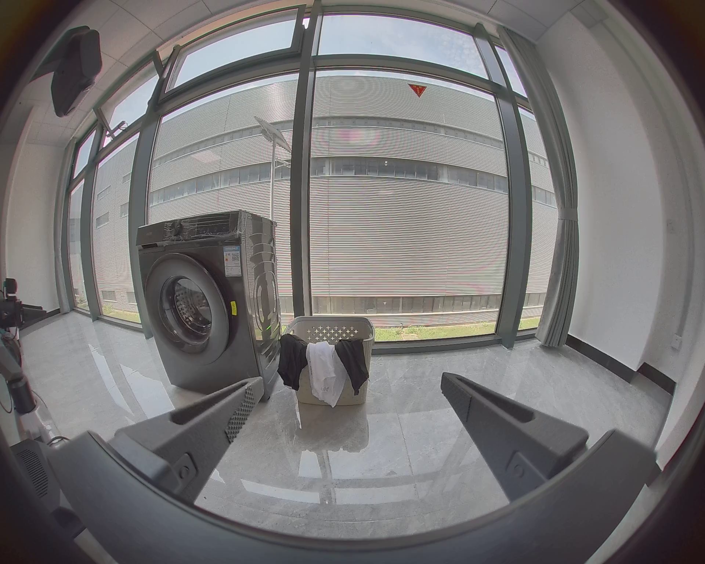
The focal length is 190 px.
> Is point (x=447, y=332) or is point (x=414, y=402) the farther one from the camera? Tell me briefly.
Of point (x=447, y=332) and point (x=414, y=402), the one farther from the camera is point (x=447, y=332).
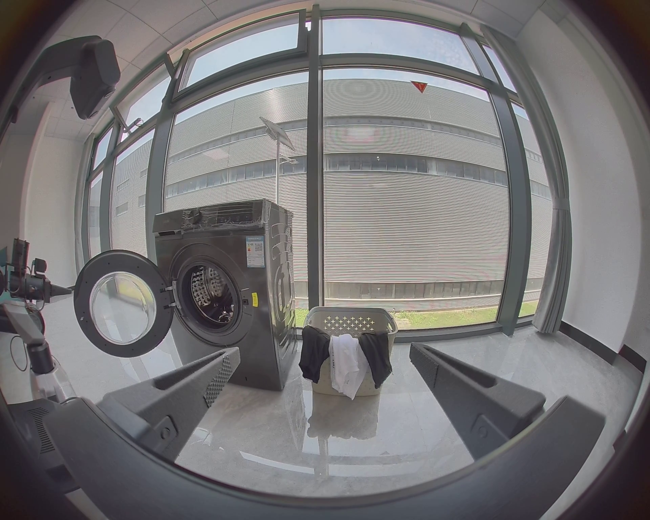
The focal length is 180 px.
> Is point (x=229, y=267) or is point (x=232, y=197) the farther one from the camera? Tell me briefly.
Of point (x=229, y=267) and point (x=232, y=197), the one farther from the camera is point (x=232, y=197).
